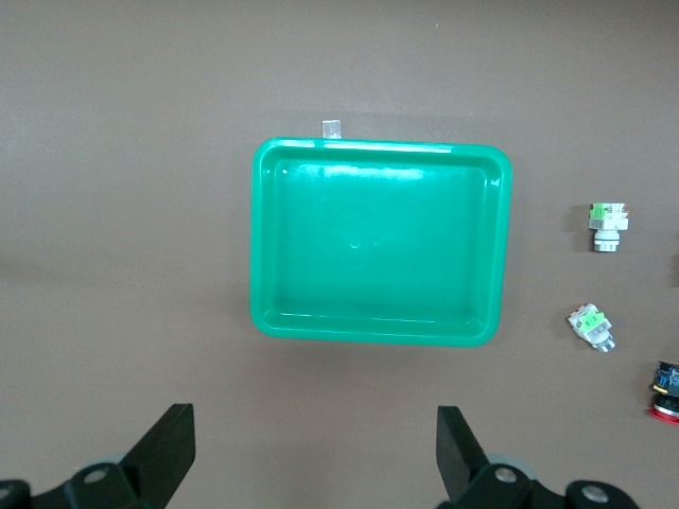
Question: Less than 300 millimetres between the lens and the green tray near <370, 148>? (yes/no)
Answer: no

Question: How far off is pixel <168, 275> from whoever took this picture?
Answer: Roughly 584 millimetres from the viewpoint.

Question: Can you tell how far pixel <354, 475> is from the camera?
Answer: About 622 millimetres.

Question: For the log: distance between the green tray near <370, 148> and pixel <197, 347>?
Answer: I'd say 373 millimetres.

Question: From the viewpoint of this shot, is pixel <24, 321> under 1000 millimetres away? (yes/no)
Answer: yes

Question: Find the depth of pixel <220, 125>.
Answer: About 550 millimetres.

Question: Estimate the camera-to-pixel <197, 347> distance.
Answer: Estimated at 599 millimetres.

